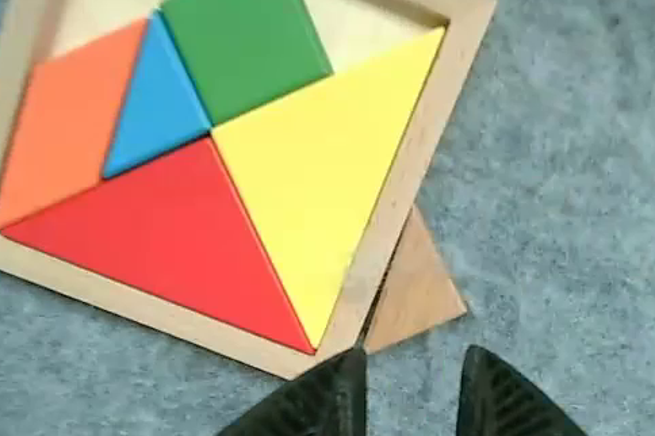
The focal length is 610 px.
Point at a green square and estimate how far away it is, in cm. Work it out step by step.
Position in the image: (242, 33)
Edges: (185, 66), (306, 8)
Span in the image = √((306 - 185)² + (66 - 8)²) = 134 px
True span ≈ 3.6 cm
Depth = focal length · true span / span in the image = 610 · 3.6 / 134 = 16.4 cm
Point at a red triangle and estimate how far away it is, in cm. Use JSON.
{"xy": [163, 238], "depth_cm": 17.3}
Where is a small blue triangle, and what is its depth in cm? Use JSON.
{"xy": [154, 104], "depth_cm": 16.6}
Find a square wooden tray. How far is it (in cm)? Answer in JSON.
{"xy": [462, 46], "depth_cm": 16.2}
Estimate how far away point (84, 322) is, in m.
0.188
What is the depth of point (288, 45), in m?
0.162
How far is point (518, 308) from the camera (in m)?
0.182
